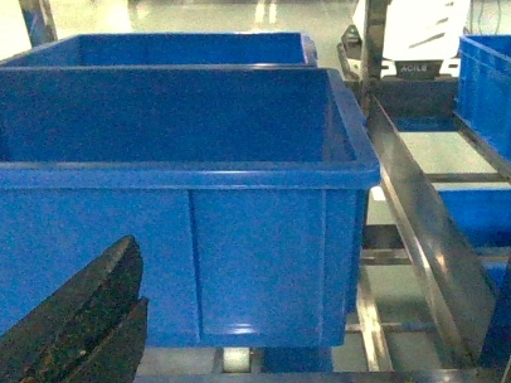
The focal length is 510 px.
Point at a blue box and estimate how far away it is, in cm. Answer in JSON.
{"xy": [137, 48], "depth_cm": 100.0}
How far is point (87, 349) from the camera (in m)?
0.082
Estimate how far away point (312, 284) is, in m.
0.407
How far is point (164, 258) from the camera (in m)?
0.389
